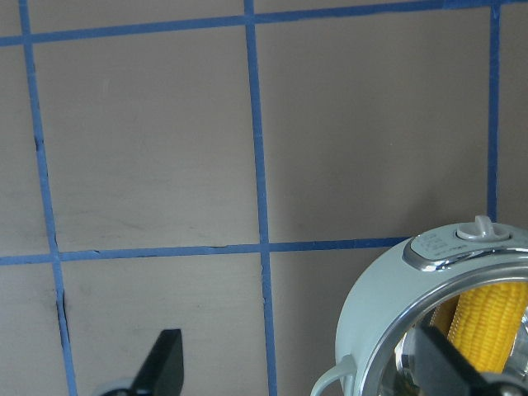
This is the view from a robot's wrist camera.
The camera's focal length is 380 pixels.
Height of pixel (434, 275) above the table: 11.3 cm
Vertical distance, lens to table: 40.5 cm
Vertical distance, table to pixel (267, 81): 0.0 cm
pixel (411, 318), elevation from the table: 12.7 cm
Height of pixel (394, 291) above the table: 10.0 cm
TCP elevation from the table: 25.2 cm
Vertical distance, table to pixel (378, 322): 11.2 cm
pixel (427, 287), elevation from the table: 12.2 cm
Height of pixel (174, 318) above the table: 0.0 cm
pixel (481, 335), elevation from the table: 8.8 cm
